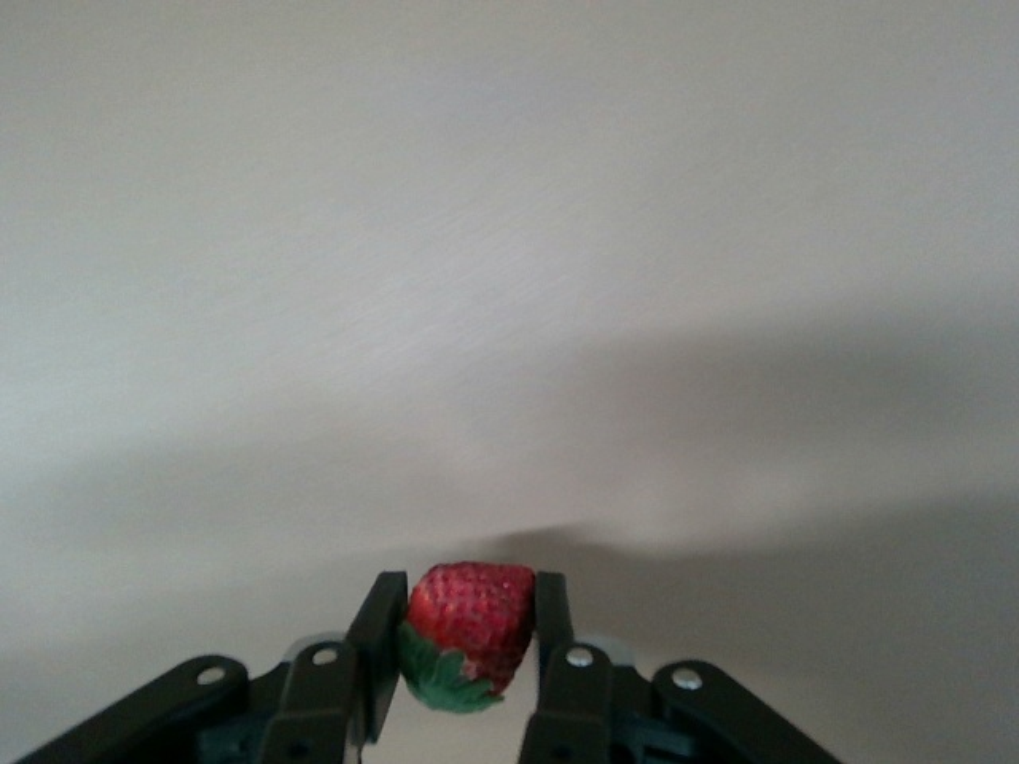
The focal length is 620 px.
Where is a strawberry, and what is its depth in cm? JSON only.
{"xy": [465, 632], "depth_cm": 13.2}
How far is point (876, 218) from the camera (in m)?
0.16
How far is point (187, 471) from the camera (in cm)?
21.5
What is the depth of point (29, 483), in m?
0.23
